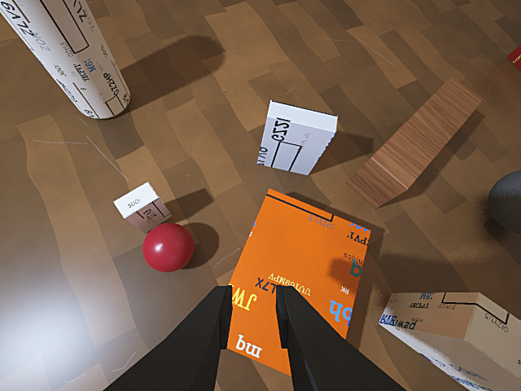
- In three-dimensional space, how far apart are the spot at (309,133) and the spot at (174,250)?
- Approx. 13.9cm.
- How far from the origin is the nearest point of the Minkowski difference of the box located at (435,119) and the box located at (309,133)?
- Approx. 4.0cm.
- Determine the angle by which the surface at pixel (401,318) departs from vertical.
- Approx. 0 deg.
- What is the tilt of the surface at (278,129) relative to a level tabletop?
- Approx. 90 deg.
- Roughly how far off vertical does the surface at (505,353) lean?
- Approx. 90 deg.
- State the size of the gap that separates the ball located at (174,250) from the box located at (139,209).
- Approx. 0.8cm.
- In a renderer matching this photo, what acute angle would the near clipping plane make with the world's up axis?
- Approx. 68 deg.
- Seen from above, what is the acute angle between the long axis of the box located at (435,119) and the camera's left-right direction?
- Approx. 45 deg.
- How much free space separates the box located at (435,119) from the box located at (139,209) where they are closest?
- Approx. 17.7cm.
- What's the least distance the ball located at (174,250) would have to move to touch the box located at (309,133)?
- Approx. 9.7cm.
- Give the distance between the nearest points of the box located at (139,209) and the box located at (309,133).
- Approx. 9.8cm.
